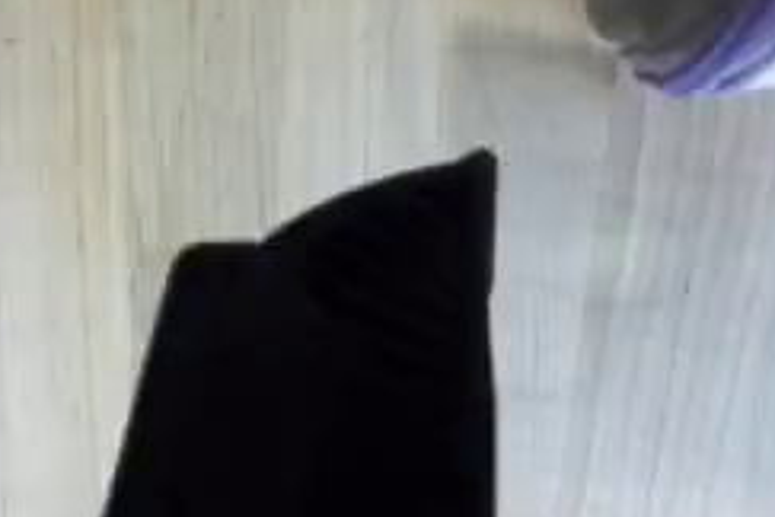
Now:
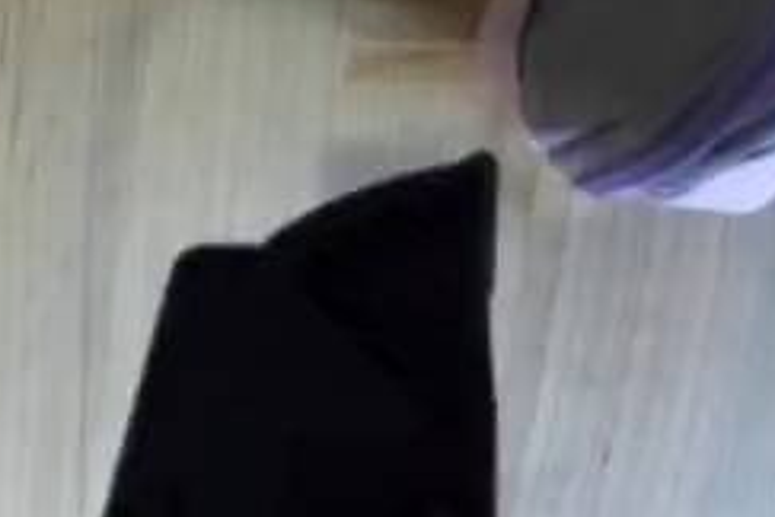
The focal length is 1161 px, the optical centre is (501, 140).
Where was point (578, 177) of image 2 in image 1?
[642, 74]
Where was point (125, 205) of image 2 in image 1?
[283, 81]
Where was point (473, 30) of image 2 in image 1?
out of view
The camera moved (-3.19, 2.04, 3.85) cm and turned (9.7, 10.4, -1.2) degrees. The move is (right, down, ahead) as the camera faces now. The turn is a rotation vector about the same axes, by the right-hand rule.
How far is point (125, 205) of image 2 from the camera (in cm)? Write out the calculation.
Same point in image 1: (283, 81)
Lens distortion: small
Without the rotation = (283, 81) rotated by (-9.7, -10.4, 1.2) degrees = (51, 274)
Parallax in x = 51 - 125 = -74 px
Pixels from centre = 51 - 501 = -450 px
Depth = (focal length * move right - pixels from centre * move ahead) / parallax = (1161 * (-3.19) - (-450) * 3.85) / (-74) = (-3703.59 - (-1732.5)) / (-74) = -1971.09 / (-74) = 26.6 cm
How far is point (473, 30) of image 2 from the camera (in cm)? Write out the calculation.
Same point in image 1: out of view, so can't triangulate
Depth: about 25.9 cm
